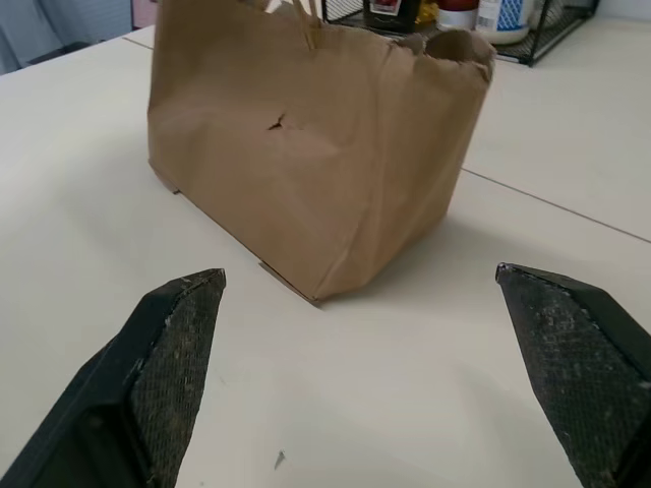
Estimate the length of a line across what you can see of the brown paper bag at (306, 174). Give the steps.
True size ≈ 13.7 cm
Endpoints: (292, 285), (327, 24)
Size in pixels = sqrt((327 - 292)^2 + (285 - 24)^2) = 263 px
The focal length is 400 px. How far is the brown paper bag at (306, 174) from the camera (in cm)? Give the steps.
Depth = focal length * true size / size in pixels = 400 * 13.7 / 263 = 20.8 cm
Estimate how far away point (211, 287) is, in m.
0.095
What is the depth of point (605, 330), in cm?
6.6
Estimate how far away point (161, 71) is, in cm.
29.6
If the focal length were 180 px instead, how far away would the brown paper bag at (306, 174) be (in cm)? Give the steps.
Depth = focal length * true size / size in pixels = 180 * 13.7 / 263 = 9.4 cm
